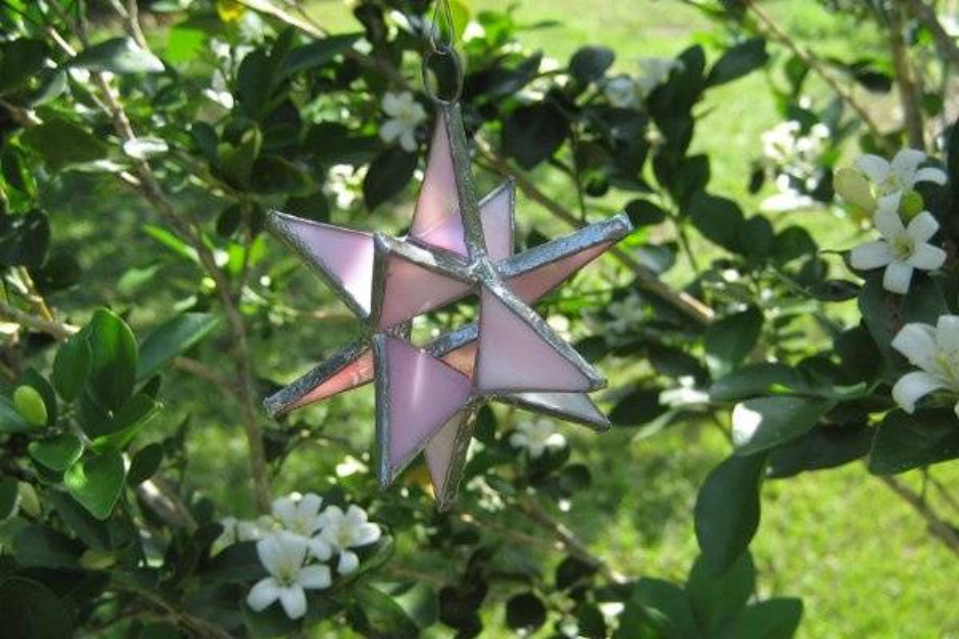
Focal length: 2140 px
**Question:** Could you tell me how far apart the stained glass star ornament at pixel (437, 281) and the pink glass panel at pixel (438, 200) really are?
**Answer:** 1.6 inches

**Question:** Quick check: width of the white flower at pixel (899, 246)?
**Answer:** 1.1 inches

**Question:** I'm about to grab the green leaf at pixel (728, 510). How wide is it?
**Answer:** 0.8 inches

